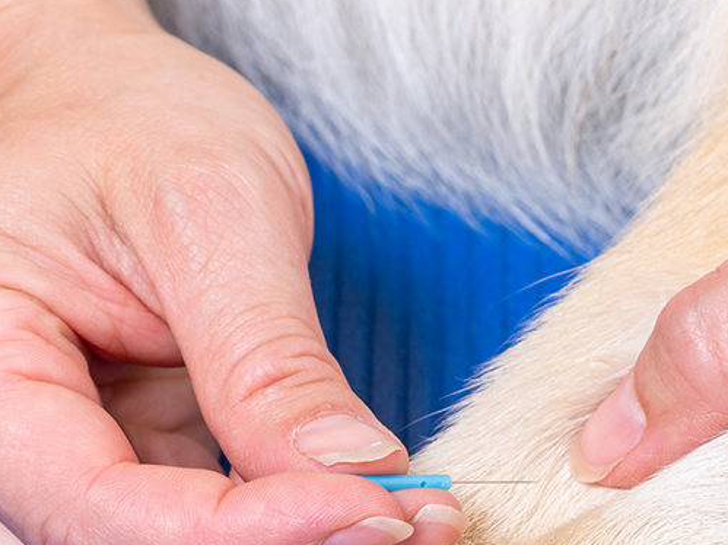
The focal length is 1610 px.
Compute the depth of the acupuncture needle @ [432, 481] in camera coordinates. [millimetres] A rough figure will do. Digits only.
306
